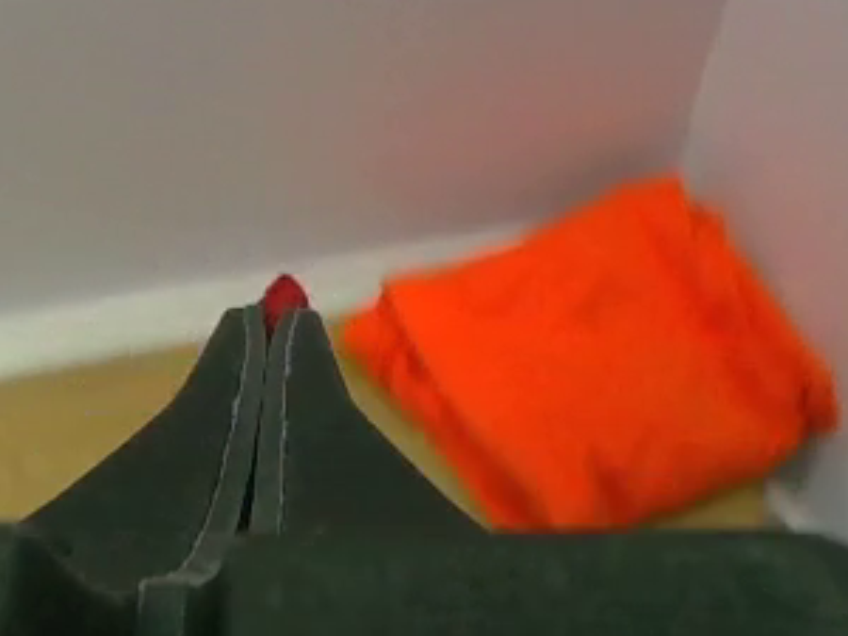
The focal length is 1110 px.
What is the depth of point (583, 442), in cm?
56.9
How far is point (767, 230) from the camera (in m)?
0.628
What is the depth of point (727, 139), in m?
0.652
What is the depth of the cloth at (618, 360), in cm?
63.2
